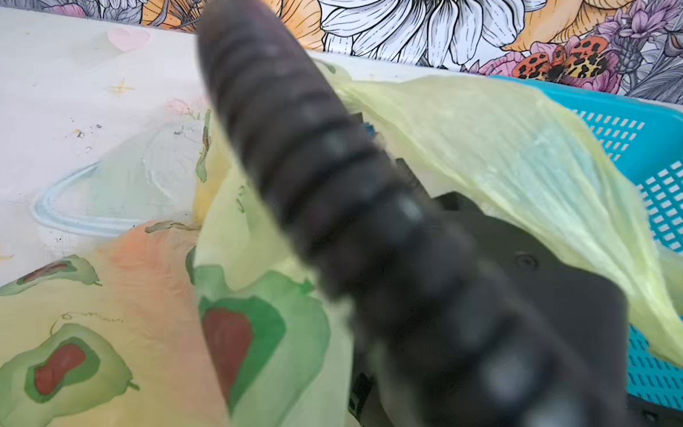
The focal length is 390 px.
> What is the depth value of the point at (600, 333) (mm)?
108 millimetres
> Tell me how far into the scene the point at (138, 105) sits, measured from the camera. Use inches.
16.2 inches
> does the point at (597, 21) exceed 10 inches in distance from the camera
yes
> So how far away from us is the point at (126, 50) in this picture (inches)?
17.9 inches
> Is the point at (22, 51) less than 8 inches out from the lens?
no
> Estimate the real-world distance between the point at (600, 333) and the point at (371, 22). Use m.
0.542 metres
